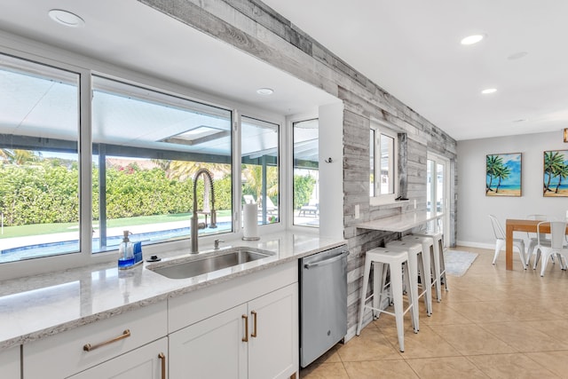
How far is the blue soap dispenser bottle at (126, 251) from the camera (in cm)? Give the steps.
Edge pixels: (125, 230), (125, 268)
Physical span ≈ 20.9 cm
Span in pixels = 268 - 230 = 38 px
Focal length ≈ 290 px
Distance from the camera = focal length × physical span / span in pixels = 290 × 20.9 / 38 = 159.5 cm
